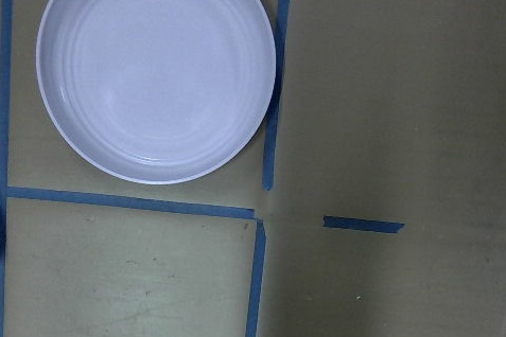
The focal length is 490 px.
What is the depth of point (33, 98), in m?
0.438
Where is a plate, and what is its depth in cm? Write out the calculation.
Location: (157, 74)
Edges: (39, 85), (273, 85)
Apparent size = 273 - 39 = 234 px
Real size ≈ 19.7 cm
Depth = focal length · real size / apparent size = 490 · 19.7 / 234 = 41.3 cm
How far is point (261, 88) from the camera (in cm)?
41.9
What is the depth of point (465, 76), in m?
0.435
